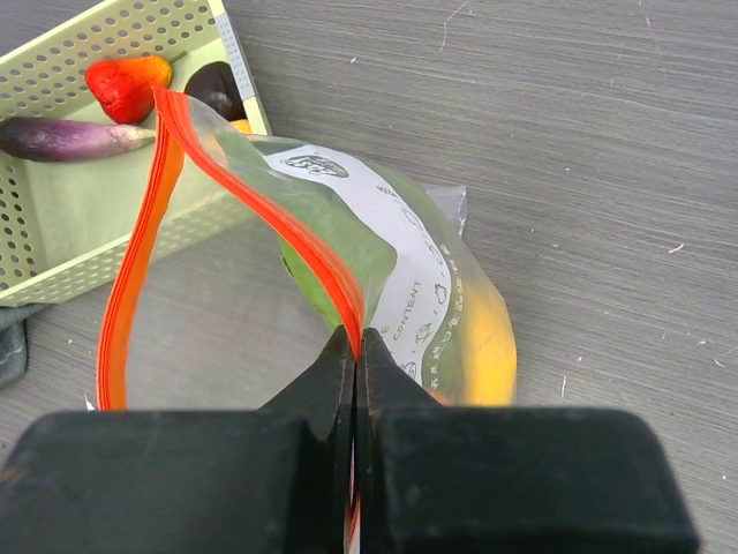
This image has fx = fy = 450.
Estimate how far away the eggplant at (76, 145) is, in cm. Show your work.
Real size ≈ 3.7 cm
Edges: (76, 161), (78, 121)
Apparent size = √((78 - 76)² + (161 - 121)²) = 40 px
Distance from the camera = focal length × real size / apparent size = 450 × 3.7 / 40 = 41.6 cm
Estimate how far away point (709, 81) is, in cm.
35.5
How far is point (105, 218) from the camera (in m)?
0.452
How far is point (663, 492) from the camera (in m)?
0.031
